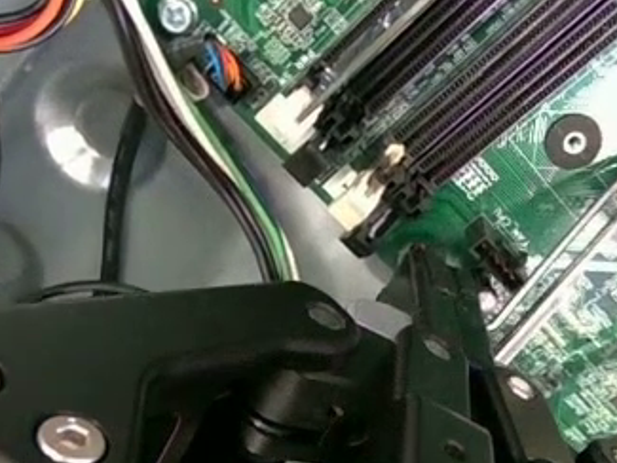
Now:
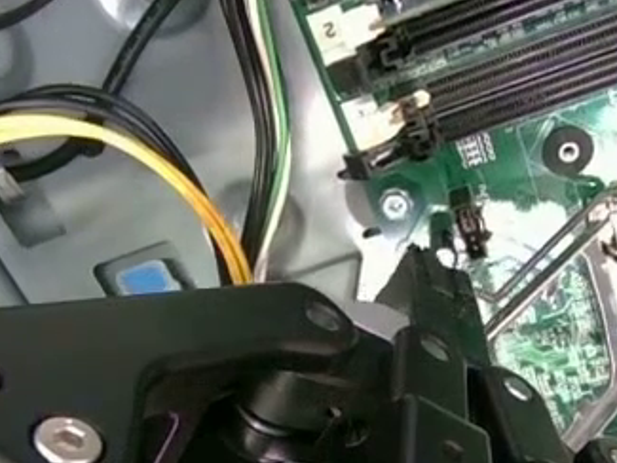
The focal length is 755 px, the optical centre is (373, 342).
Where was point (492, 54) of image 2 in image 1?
[452, 77]
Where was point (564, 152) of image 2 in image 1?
[570, 144]
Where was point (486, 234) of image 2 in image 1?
[520, 258]
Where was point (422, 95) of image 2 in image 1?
[394, 150]
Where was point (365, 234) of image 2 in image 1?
hidden
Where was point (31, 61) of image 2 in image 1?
[37, 255]
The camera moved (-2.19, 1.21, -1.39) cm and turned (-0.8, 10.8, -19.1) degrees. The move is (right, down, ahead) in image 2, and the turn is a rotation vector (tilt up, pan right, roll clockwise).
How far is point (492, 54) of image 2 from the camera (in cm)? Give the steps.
In image 1: (452, 77)
Lens distortion: small
With the camera's turn undone = (452, 77) rotated by (0.8, -10.8, 19.1) degrees = (396, 85)
Parallax in x = 396 - 492 = -96 px
Pixels from centre = 396 - 373 = 23 px
Depth = (focal length × move right - pixels from centre × move ahead) / parallax = (755 × (-2.19) - 23 × (-1.39)) / (-96) = (-1653.45 - (-31.97)) / (-96) = -1621.48 / (-96) = 16.9 cm
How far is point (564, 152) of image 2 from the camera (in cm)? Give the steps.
In image 1: (570, 144)
Lens distortion: small
With the camera's turn undone = (570, 144) rotated by (0.8, -10.8, 19.1) degrees = (479, 190)
Parallax in x = 479 - 564 = -85 px
Pixels from centre = 479 - 373 = 106 px
Depth = (focal length × move right - pixels from centre × move ahead) / parallax = (755 × (-2.19) - 106 × (-1.39)) / (-85) = (-1653.45 - (-147.34)) / (-85) = -1506.11 / (-85) = 17.7 cm
